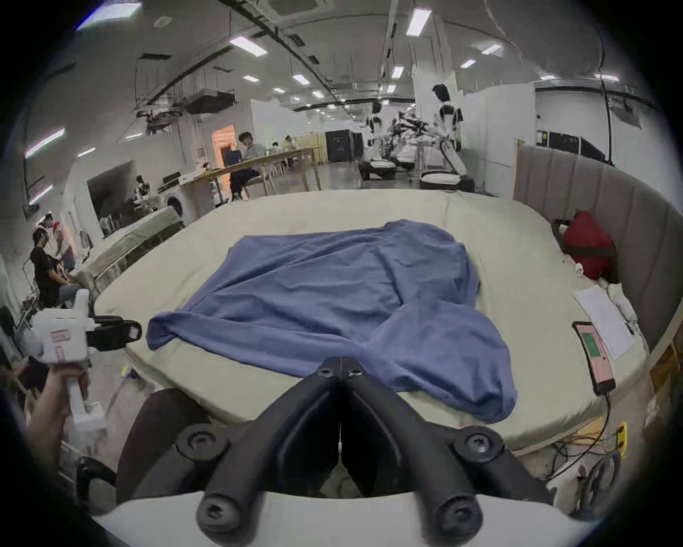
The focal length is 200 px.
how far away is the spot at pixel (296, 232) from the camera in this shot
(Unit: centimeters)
62.8 cm
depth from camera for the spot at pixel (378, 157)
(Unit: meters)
3.589 m
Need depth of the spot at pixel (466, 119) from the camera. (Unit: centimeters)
238.7 cm
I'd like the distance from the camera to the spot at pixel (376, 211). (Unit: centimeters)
72.7 cm
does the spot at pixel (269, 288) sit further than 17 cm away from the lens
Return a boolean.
true
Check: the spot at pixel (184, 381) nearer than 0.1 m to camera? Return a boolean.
false
